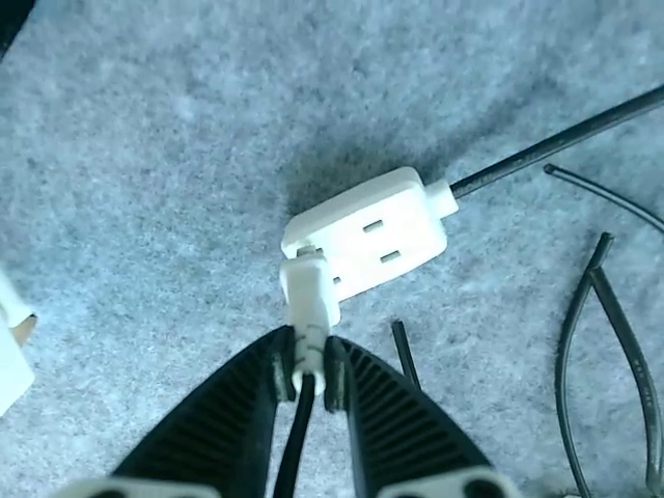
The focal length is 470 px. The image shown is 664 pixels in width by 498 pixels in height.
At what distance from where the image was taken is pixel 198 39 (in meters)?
0.14

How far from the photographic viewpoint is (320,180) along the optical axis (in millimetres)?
155

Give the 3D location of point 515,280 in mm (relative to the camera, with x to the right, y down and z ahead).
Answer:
(62, 11, 171)

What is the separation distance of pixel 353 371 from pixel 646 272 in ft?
0.41

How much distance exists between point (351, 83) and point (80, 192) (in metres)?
0.10

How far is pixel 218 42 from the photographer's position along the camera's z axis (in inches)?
5.35

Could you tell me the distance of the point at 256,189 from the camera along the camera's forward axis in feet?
0.52

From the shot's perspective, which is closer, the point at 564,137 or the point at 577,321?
the point at 564,137

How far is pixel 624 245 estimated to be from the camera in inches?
6.40

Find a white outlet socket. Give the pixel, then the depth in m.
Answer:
[368,234], 0.144 m

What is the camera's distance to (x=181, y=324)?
7.31 inches

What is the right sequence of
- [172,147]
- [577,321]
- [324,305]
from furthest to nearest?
[577,321]
[172,147]
[324,305]

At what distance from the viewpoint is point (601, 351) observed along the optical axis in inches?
7.28

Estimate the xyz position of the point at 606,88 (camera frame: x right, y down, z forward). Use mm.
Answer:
(77, -47, 138)

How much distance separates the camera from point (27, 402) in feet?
0.69

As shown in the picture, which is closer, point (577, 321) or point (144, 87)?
point (144, 87)

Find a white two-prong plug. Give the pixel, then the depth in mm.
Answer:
(310, 295), 129 mm

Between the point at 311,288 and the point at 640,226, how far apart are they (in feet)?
0.38

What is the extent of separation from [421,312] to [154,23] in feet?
0.43
